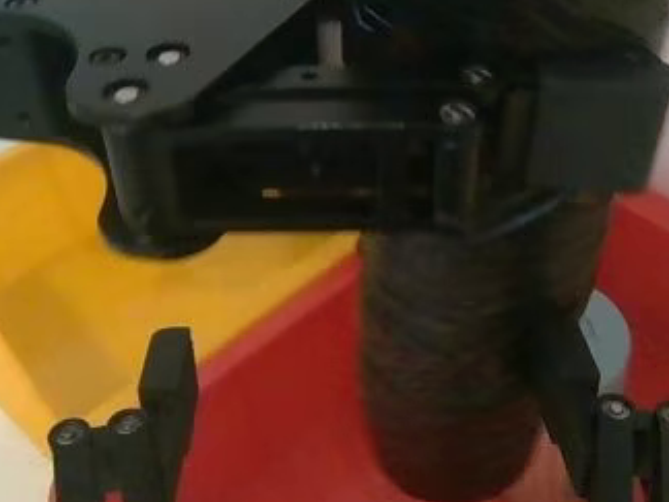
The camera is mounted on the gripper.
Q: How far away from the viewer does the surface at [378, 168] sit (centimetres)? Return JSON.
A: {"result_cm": 10.7}
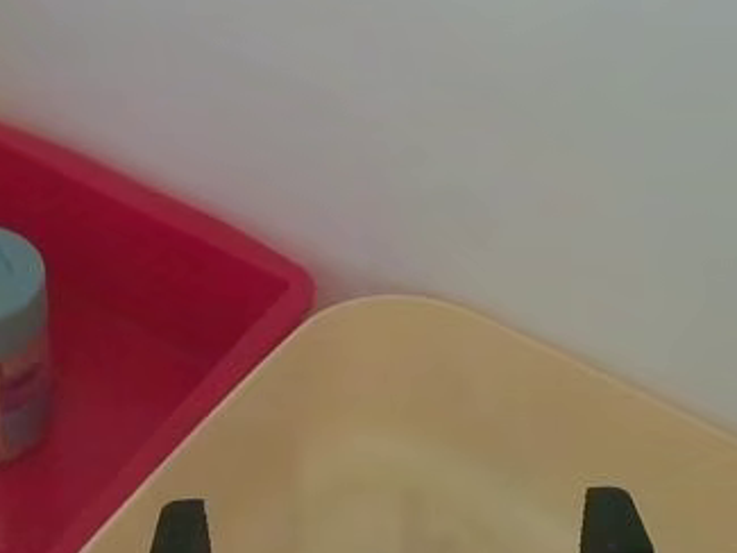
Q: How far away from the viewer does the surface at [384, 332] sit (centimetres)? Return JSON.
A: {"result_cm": 33.9}
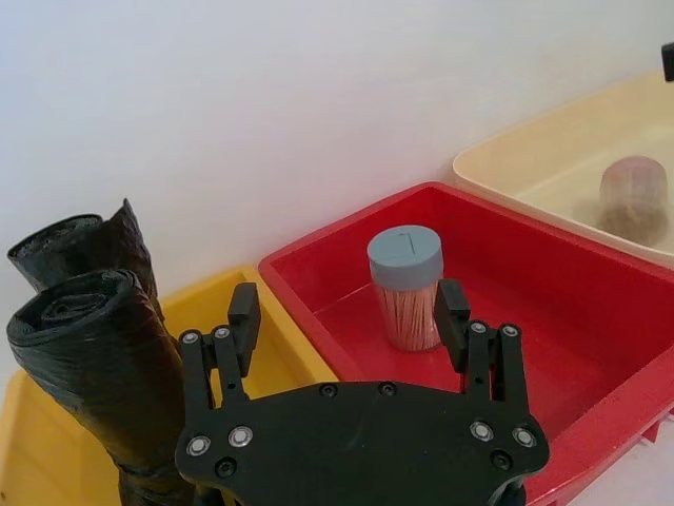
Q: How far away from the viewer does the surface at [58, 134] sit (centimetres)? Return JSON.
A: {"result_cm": 26.2}
